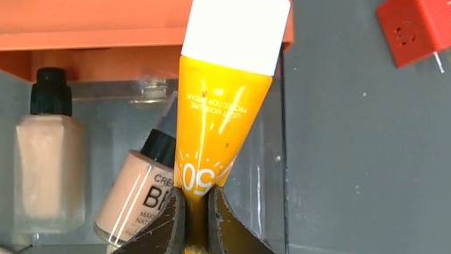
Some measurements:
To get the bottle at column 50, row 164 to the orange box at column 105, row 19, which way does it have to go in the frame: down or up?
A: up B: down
A
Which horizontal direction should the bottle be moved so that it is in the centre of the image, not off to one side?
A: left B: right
B
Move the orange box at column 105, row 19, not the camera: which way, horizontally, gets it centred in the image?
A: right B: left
A
